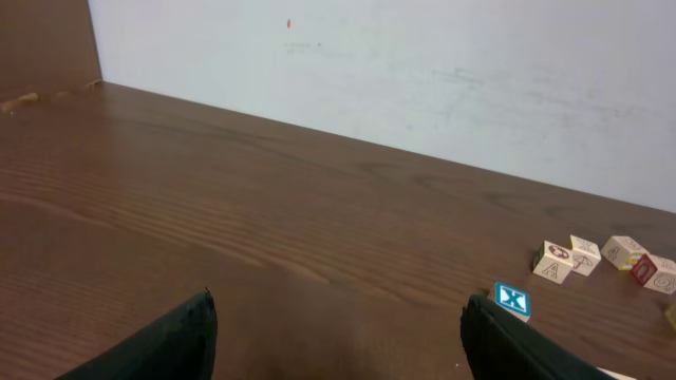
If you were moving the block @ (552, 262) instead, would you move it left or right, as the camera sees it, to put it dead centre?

Left.

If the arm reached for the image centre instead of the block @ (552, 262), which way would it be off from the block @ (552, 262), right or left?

Left.

